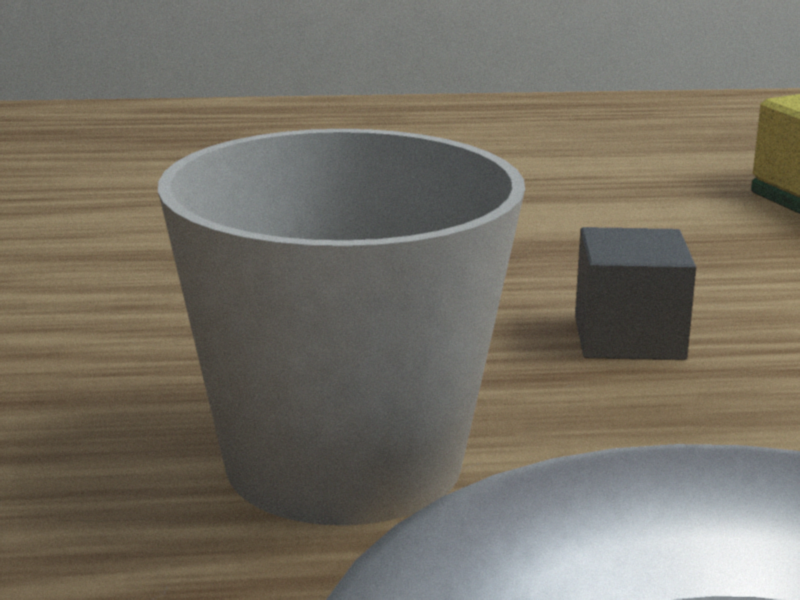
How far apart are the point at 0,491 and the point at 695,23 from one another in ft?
1.881

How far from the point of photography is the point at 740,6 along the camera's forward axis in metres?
0.820

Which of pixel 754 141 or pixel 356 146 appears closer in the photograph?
pixel 356 146

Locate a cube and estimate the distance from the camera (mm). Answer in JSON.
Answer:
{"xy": [634, 293], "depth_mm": 426}

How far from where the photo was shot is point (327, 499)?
1.126 ft

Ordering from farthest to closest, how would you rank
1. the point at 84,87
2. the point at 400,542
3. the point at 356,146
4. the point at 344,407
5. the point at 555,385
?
1. the point at 84,87
2. the point at 555,385
3. the point at 356,146
4. the point at 344,407
5. the point at 400,542

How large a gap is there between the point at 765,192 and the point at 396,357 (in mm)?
296

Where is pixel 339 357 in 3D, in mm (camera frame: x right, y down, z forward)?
(-14, 13, 321)

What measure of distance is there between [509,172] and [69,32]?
19.57 inches

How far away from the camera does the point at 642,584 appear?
31.5 cm

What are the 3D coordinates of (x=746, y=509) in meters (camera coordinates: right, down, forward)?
(0.080, 0.048, 0.331)

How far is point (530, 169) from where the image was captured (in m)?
0.608

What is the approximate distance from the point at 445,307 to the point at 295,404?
41 mm

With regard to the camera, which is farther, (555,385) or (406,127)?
(406,127)

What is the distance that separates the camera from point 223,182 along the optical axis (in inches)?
14.57

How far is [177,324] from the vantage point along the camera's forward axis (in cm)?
45.6

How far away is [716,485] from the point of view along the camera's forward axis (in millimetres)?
335

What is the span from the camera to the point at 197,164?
361mm
